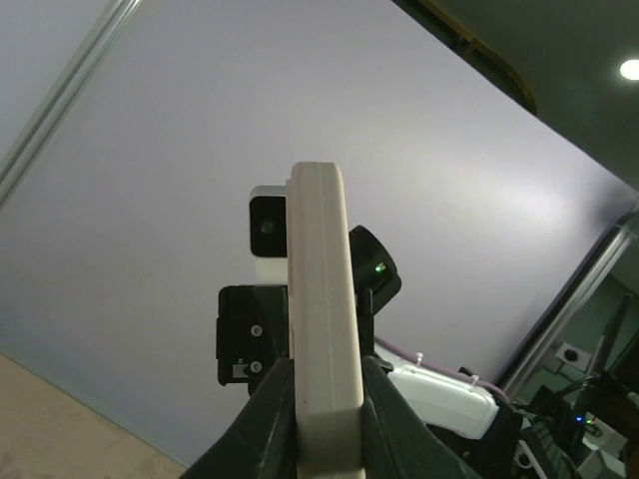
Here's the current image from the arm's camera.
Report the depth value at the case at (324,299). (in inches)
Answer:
Around 3.1 inches.
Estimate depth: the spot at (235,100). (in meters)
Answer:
Around 0.735 meters.
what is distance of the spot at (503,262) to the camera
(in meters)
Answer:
Around 0.794 meters.
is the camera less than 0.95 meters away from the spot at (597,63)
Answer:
No.
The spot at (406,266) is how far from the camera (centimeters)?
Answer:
Around 78.0 centimeters.
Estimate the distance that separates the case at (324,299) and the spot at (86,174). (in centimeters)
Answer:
Around 79.1 centimeters.
